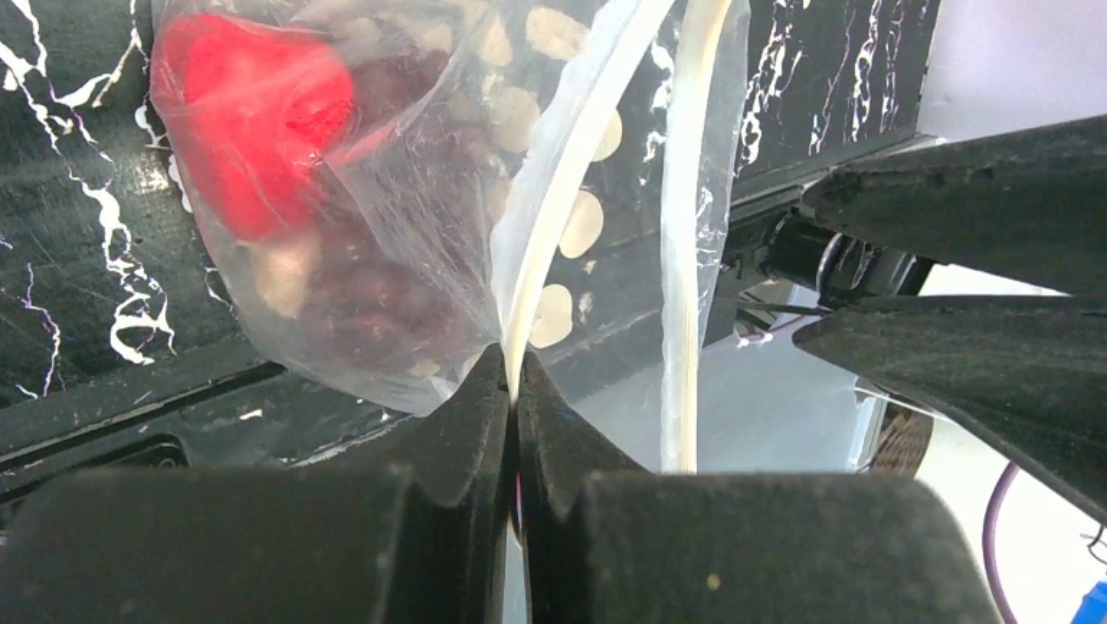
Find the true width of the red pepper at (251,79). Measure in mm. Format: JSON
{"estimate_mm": 71}
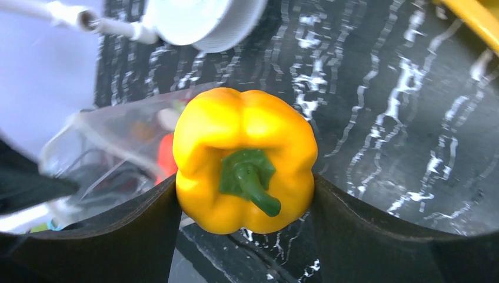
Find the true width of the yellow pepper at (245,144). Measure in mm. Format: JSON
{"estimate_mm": 62}
